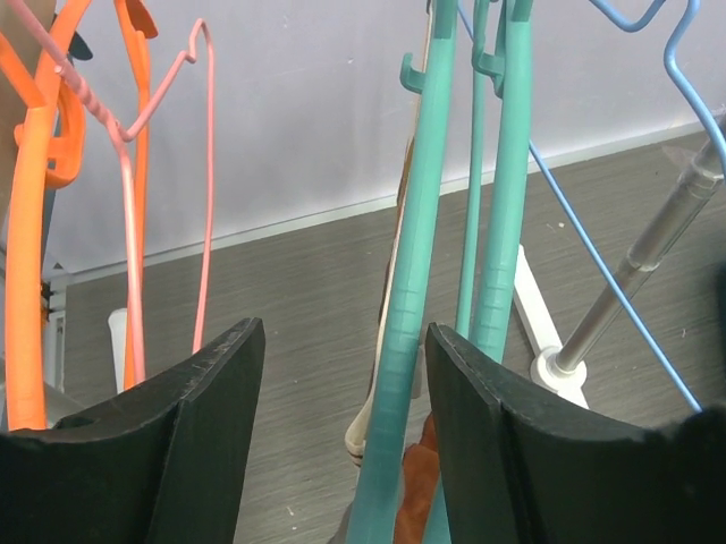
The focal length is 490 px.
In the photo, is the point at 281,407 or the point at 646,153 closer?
the point at 281,407

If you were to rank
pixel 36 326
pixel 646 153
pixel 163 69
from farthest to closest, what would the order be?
1. pixel 646 153
2. pixel 163 69
3. pixel 36 326

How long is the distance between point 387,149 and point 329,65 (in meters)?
0.163

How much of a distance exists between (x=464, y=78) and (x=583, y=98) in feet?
0.685

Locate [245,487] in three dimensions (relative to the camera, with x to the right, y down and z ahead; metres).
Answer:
(-0.129, 0.237, 0.531)

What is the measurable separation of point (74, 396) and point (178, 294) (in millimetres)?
177

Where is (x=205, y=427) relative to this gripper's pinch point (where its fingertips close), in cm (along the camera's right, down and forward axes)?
(-2.3, 1.1, -5.8)

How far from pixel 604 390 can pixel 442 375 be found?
1.810 ft

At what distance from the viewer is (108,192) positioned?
605 millimetres

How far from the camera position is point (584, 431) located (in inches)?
2.67

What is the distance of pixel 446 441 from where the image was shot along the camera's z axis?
0.118 meters

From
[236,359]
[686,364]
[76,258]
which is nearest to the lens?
[236,359]

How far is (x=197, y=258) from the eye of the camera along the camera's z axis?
0.697 m

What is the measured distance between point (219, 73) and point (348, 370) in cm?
37.3

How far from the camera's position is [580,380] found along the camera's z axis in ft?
1.870

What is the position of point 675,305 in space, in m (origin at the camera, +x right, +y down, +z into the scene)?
(0.410, 0.044, 0.651)

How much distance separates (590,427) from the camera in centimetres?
7.0

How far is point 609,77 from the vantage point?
0.709 metres

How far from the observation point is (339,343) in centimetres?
62.4

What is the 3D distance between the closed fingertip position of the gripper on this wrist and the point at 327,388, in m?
0.461

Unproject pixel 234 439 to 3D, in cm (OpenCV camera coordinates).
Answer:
(-3.0, 3.9, 11.3)

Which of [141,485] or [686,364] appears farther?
[686,364]

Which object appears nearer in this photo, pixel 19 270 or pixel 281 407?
pixel 19 270

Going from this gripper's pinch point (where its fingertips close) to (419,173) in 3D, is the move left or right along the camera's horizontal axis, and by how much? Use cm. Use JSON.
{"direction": "right", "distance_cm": 2.4}

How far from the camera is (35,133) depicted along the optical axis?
0.168m

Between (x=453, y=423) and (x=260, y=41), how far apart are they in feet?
1.667

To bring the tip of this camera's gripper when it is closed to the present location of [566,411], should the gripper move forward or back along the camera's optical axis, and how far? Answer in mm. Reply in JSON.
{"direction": "back", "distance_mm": 69}
